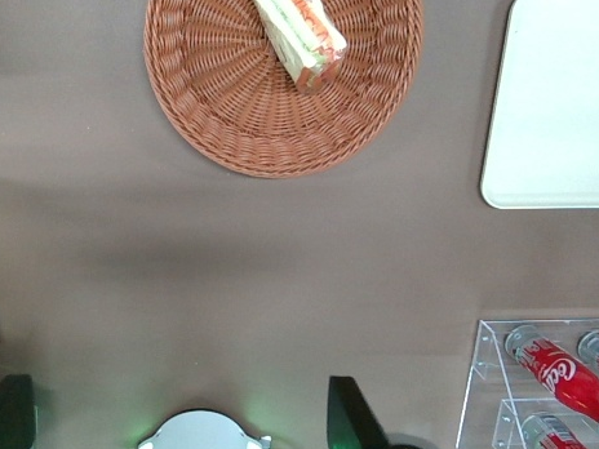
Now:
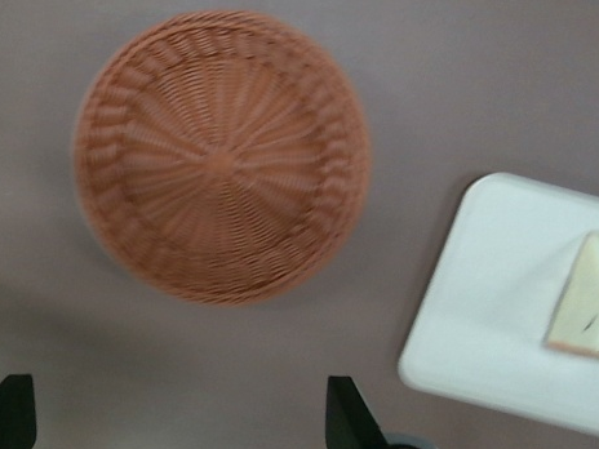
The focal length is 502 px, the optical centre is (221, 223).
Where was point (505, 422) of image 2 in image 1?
[588, 221]
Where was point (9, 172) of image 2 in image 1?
[84, 107]
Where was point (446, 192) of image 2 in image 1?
[491, 15]
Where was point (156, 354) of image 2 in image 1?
[257, 243]
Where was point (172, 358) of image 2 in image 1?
[272, 243]
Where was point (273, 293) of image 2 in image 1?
[358, 148]
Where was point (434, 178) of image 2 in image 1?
[478, 4]
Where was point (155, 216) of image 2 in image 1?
[230, 110]
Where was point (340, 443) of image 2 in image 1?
on the gripper
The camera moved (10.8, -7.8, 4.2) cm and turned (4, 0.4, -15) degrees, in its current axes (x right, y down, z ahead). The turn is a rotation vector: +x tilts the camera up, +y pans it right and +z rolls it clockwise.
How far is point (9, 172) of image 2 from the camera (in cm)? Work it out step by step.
Same point in image 1: (84, 107)
Lens distortion: small
With the camera's turn undone = (84, 107) rotated by (-4, -0.4, 15) degrees = (112, 112)
Disparity in x = 112 - 9 = 103 px
Pixels from centre = 112 - 221 = -109 px
Depth = (focal length * move right - pixels from centre * move ahead) / disparity = (502 * 10.8 - (-109) * 4.2) / 103 = (5421.6 - (-457.8)) / 103 = 5879.4 / 103 = 57.1 cm
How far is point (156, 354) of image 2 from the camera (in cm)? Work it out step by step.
Same point in image 1: (257, 243)
Lens distortion: small
With the camera's turn undone = (257, 243) rotated by (-4, -0.4, 15) degrees = (243, 286)
Disparity in x = 243 - 156 = 87 px
Pixels from centre = 243 - 221 = 22 px
Depth = (focal length * move right - pixels from centre * move ahead) / disparity = (502 * 10.8 - 22 * 4.2) / 87 = (5421.6 - 92.4) / 87 = 5329.2 / 87 = 61.3 cm
